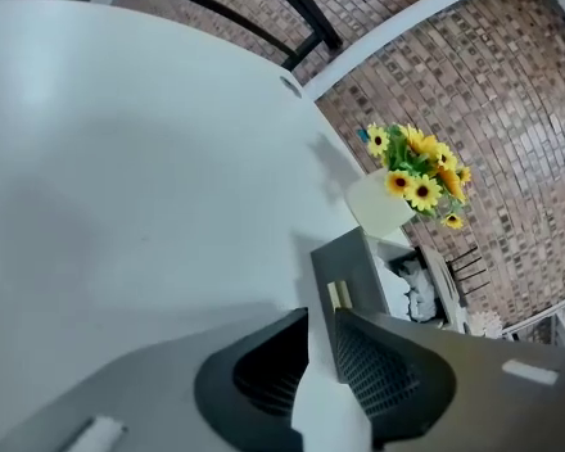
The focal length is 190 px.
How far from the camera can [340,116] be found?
38.62 inches

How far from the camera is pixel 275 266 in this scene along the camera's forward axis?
0.150m

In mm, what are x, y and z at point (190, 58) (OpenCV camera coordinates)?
(-127, -208, 195)

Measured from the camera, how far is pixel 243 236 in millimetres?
144

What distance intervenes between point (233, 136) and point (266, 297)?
6.02 inches

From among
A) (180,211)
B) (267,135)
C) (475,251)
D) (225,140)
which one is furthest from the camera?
(475,251)

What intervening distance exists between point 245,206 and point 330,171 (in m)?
0.191

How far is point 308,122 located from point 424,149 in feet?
0.737

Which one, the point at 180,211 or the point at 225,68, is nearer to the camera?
the point at 180,211

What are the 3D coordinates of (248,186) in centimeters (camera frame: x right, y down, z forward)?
(-3.0, -3.4, 17.0)

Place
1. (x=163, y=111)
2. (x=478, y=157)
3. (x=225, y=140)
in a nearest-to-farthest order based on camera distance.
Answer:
(x=163, y=111), (x=225, y=140), (x=478, y=157)

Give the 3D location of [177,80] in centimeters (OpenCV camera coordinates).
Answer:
(-11.5, -14.7, 16.6)

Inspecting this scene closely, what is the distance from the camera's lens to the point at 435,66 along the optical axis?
604 millimetres

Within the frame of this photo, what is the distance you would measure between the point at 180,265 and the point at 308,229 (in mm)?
124

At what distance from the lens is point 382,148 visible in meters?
0.215

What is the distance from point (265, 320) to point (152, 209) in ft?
0.321

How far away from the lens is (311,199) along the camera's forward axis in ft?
0.737

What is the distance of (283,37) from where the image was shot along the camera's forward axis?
95.8 cm

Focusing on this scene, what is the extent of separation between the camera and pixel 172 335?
0.089 meters

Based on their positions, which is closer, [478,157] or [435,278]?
[435,278]

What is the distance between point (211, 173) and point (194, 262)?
2.84 inches

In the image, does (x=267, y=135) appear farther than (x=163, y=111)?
Yes

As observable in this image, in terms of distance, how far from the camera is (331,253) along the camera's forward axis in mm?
164
